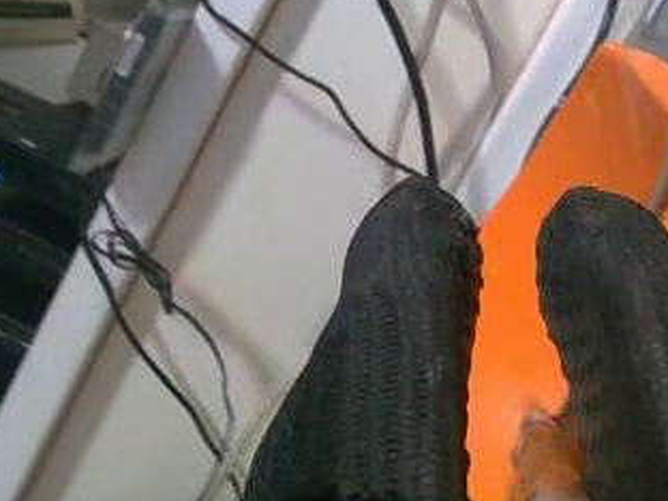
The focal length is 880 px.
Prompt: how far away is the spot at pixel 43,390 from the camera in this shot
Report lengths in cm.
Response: 63.5 cm

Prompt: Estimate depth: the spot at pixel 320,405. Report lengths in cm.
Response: 6.9 cm

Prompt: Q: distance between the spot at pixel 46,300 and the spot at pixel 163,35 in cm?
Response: 27.1 cm

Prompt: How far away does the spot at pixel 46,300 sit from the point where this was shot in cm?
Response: 70.0 cm

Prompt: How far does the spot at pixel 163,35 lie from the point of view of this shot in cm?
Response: 52.3 cm

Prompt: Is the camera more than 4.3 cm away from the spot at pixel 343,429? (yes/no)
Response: Yes

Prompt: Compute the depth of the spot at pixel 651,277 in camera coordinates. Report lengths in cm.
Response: 7.5 cm

